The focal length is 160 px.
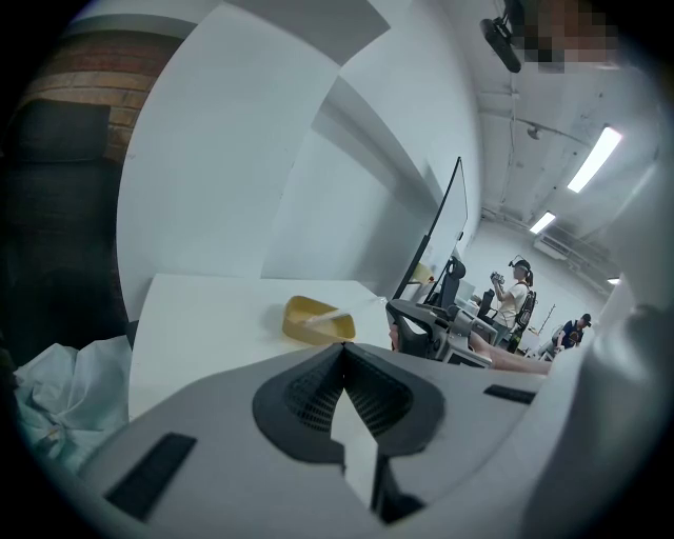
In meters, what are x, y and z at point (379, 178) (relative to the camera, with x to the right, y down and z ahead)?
(0.241, -0.522, 0.839)

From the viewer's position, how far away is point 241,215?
357 millimetres

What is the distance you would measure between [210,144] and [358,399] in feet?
1.60

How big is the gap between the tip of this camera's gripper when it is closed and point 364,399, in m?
0.04

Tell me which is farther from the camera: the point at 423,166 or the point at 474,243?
the point at 474,243

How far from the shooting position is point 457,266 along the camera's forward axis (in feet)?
3.72

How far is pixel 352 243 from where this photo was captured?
0.95 m

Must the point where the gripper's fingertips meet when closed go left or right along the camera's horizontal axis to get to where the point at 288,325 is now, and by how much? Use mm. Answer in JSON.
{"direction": "left", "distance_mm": 110}

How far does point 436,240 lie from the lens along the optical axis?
3.279 feet

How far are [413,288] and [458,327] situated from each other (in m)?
2.29

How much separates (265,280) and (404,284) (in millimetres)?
799

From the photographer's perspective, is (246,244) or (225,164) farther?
(246,244)

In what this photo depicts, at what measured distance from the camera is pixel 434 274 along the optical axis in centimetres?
142.6

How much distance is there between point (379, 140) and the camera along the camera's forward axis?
655 mm

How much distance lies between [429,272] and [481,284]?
14.284ft

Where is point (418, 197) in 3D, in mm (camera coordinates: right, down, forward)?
(670, -589, 1179)

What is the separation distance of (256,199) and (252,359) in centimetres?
36.5

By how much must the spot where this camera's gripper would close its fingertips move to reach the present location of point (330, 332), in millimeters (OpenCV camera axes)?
(-29, 110, 273)

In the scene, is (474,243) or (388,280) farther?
(474,243)

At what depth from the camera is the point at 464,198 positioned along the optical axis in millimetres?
1150

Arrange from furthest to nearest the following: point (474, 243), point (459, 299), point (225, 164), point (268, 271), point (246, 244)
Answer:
point (474, 243) > point (459, 299) > point (268, 271) > point (246, 244) > point (225, 164)

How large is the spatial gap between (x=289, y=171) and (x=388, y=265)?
1169 mm

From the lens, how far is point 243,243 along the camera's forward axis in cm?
39.3

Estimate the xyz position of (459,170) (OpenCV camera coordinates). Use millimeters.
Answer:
(798, -645, 794)

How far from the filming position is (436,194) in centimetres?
104.7

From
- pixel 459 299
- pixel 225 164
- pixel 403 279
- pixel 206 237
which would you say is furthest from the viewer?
pixel 459 299

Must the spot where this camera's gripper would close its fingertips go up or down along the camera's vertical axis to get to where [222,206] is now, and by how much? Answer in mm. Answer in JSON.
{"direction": "up", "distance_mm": 200}
